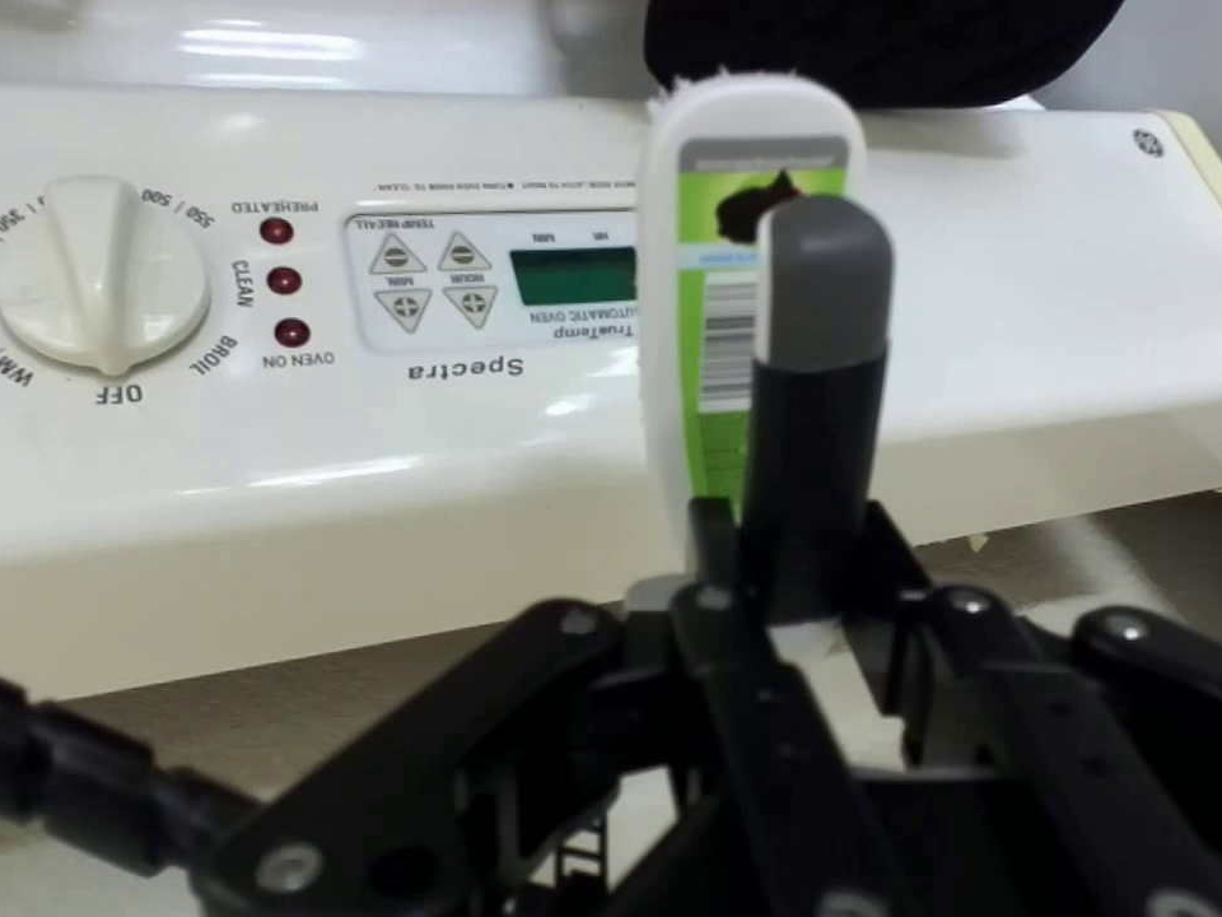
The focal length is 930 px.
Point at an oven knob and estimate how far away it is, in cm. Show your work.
Pixel: (101, 291)
Endpoints: (22, 224), (184, 339)
Apparent span = √((184 − 22)² + (339 − 224)²) = 199 px
Physical span ≈ 5.0 cm
Distance from the camera = focal length × physical span / apparent span = 930 × 5.0 / 199 = 23.4 cm
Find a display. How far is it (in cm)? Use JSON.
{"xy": [564, 275], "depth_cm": 29.9}
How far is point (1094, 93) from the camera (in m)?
0.510
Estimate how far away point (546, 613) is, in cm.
12.1
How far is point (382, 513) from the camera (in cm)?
25.3
